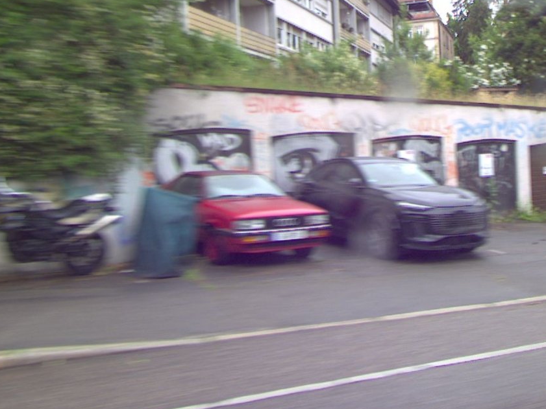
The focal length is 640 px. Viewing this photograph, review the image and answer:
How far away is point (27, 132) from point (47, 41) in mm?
1257

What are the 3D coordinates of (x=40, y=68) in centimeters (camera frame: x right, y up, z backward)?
(-304, 175, -888)

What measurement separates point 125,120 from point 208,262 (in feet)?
8.37

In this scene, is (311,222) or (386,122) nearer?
(311,222)

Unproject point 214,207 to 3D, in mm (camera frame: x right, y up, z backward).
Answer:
(-841, -28, -9779)

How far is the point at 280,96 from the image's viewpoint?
1411cm

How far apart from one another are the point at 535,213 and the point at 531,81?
11.1m

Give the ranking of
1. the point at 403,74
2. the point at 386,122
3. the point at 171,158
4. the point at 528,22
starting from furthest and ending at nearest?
the point at 528,22 → the point at 403,74 → the point at 386,122 → the point at 171,158

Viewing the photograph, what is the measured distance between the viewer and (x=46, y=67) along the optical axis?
906 centimetres

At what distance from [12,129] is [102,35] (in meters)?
1.83

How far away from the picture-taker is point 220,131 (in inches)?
540

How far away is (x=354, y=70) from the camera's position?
2118cm

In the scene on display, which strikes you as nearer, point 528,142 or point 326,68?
point 528,142

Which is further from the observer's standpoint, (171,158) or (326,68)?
(326,68)

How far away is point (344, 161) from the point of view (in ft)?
48.9

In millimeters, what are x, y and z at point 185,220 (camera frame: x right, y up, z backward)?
(-1161, -198, -9003)

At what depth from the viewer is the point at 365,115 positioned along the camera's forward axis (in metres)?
15.0

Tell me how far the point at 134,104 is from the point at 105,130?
2.39m

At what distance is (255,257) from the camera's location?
32.8 ft

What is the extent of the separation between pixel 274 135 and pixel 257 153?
1.92ft

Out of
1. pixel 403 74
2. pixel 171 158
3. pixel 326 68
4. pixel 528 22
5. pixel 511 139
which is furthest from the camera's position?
pixel 528 22

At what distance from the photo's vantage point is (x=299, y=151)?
1438 centimetres

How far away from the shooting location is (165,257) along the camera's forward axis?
8.79 meters
